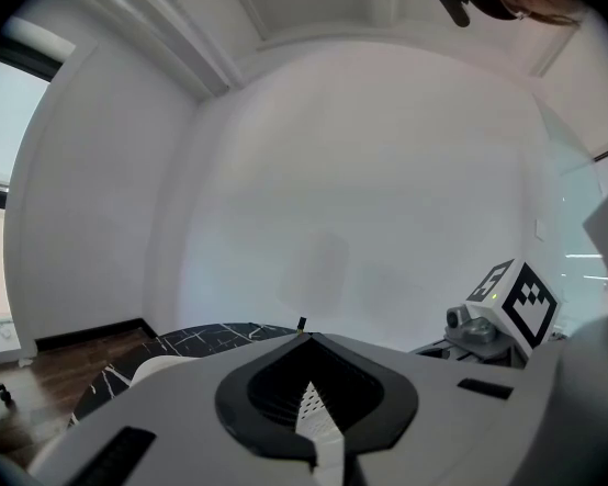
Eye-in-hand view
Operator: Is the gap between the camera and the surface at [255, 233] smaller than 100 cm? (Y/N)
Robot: Y.
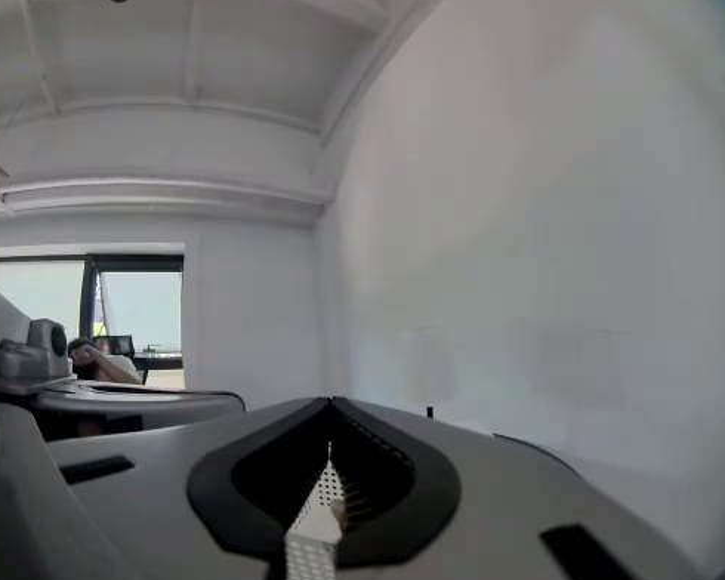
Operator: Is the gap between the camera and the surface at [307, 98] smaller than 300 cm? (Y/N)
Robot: Y.
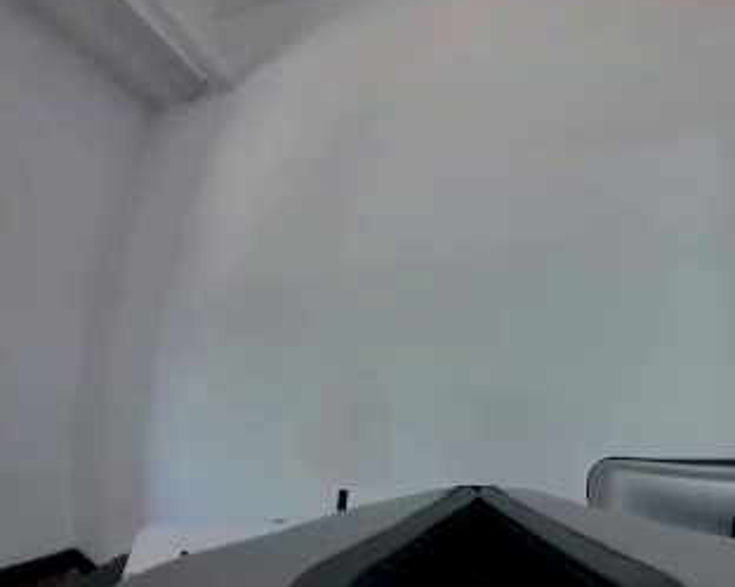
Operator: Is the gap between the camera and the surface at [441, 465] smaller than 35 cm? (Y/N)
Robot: N.
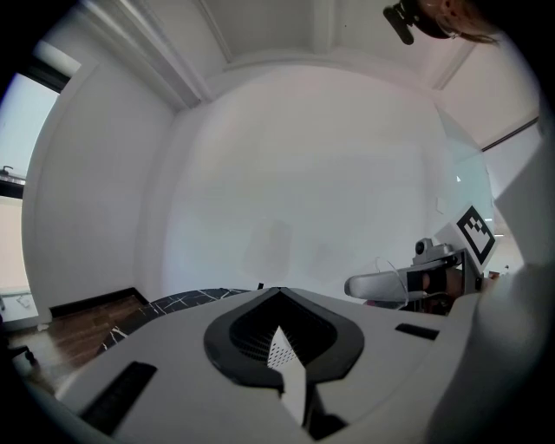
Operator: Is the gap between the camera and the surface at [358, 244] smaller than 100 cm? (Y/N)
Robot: Y.
